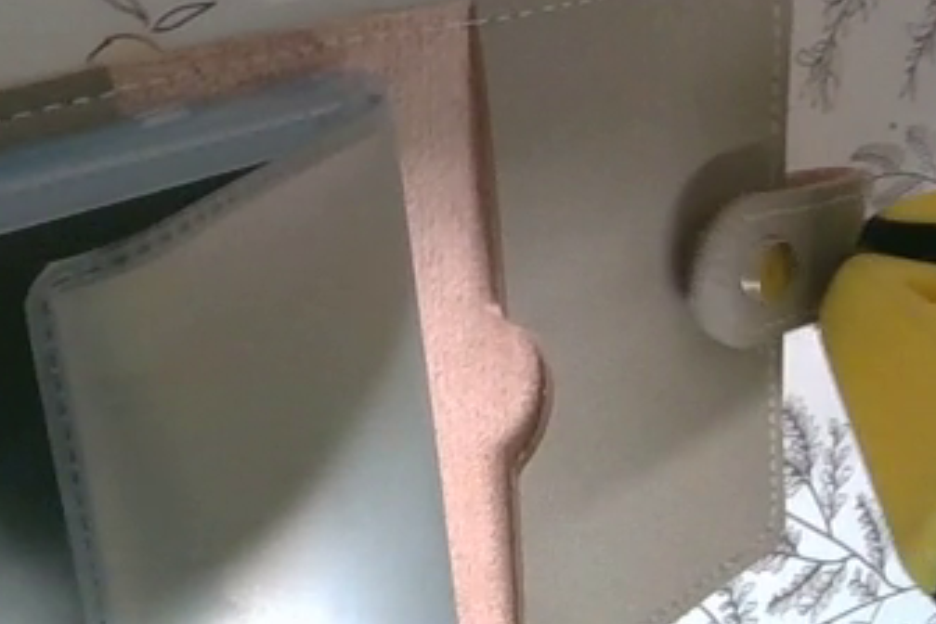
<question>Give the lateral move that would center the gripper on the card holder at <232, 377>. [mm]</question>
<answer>left by 19 millimeters</answer>
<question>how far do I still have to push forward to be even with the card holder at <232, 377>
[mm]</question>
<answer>16 millimeters</answer>
